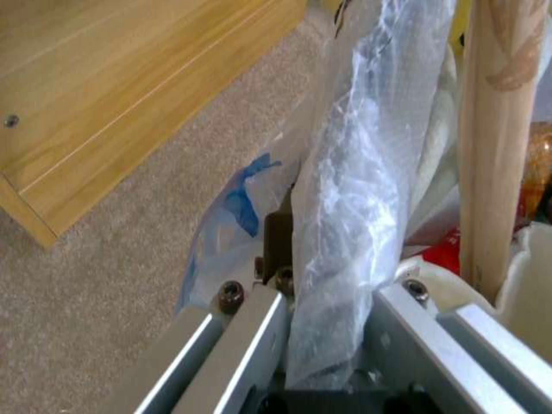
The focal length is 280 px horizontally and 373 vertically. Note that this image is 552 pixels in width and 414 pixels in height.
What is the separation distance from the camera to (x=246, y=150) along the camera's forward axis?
528mm

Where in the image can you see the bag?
(340, 229)

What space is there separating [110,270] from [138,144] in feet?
0.49

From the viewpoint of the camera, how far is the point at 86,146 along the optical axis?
1.172ft

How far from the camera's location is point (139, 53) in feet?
1.39

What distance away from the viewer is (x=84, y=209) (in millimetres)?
410

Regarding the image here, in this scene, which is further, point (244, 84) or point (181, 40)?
point (244, 84)

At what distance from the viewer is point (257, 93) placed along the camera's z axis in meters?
0.59

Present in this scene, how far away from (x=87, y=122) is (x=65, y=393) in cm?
25.5

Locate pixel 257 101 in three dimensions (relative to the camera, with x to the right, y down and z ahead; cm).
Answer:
(-3.6, -16.6, 57.9)

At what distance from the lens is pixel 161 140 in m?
0.48

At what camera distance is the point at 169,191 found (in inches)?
18.09

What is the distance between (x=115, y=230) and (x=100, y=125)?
11.9 cm

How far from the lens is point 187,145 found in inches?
19.57

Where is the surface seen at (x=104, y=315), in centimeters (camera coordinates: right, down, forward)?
(-23.0, 10.9, 37.6)

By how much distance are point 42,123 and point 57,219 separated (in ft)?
0.32

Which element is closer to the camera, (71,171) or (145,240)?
(71,171)

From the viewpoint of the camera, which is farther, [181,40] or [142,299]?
[181,40]
